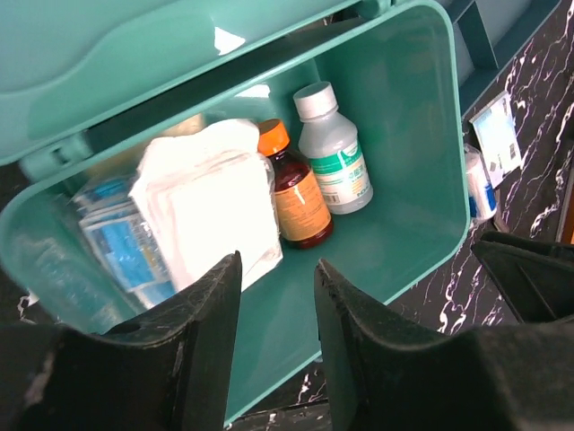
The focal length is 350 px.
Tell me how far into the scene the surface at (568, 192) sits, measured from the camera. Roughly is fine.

0.52 metres.

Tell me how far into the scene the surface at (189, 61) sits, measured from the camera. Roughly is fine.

0.13 metres.

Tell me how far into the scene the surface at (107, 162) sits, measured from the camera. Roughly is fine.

0.19 metres.

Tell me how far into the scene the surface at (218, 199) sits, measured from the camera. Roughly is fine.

0.21 metres.

